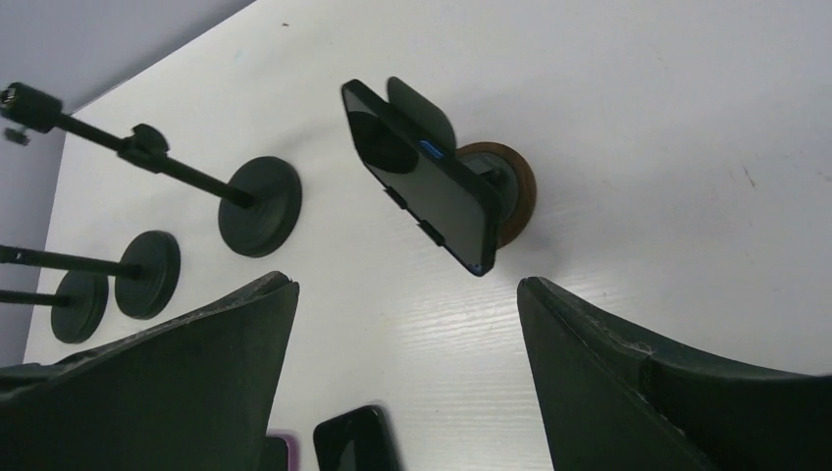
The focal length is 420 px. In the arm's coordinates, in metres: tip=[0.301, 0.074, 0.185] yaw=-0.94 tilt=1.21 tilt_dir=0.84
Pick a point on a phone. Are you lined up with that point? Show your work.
Phone: pixel (432, 185)
Going straight down, the gripper lands at: (532, 322)
Offset right in the picture ≈ -0.028 m
Offset up in the picture ≈ 0.074 m
Picture right, in the arm's axes = (cos(yaw), sin(yaw)) = (cos(-0.94), sin(-0.94)) = (0.590, -0.808)
Picture up, in the arm's axes = (-sin(yaw), cos(yaw)) = (0.808, 0.590)
Move = offset right * picture right + offset up * picture up = -0.028 * (0.590, -0.808) + 0.074 * (0.808, 0.590) = (0.043, 0.066) m
Target = tip + move = (0.301, 0.074) + (0.043, 0.066) = (0.344, 0.140) m
Distance to move = sqrt(0.043^2 + 0.066^2) = 0.079 m
Lined up (within 0.02 m)? 0.079 >= 0.02, so no
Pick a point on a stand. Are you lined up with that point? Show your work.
Stand: pixel (261, 193)
Going straight down, the gripper lands at: (532, 322)
Offset right in the picture ≈ -0.267 m
Offset up in the picture ≈ 0.140 m
Picture right, in the arm's axes = (cos(yaw), sin(yaw)) = (cos(-0.94), sin(-0.94)) = (0.590, -0.808)
Picture up, in the arm's axes = (-sin(yaw), cos(yaw)) = (0.808, 0.590)
Move = offset right * picture right + offset up * picture up = -0.267 * (0.590, -0.808) + 0.140 * (0.808, 0.590) = (-0.044, 0.298) m
Target = tip + move = (0.301, 0.074) + (-0.044, 0.298) = (0.257, 0.372) m
Distance to move = sqrt((-0.044)^2 + 0.298^2) = 0.301 m
Lined up (within 0.02 m)? 0.301 >= 0.02, so no
